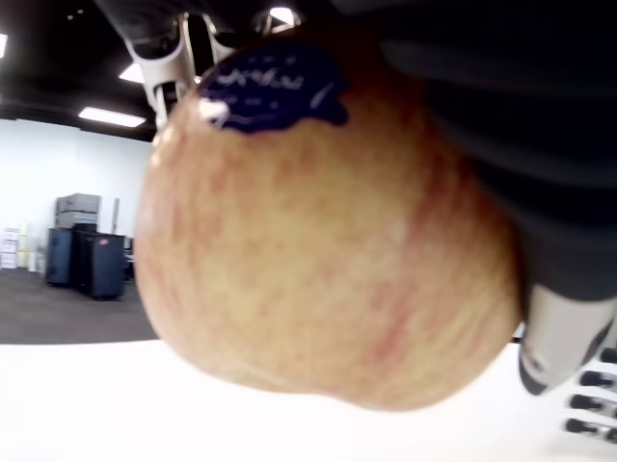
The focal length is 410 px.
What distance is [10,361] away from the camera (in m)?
0.372

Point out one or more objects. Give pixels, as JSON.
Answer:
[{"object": "dark blue sticker", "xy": [271, 86]}]

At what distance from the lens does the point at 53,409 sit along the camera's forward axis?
0.297 metres

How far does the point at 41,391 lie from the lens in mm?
328

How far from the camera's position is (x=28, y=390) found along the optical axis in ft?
1.047

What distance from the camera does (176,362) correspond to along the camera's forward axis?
20.39 inches
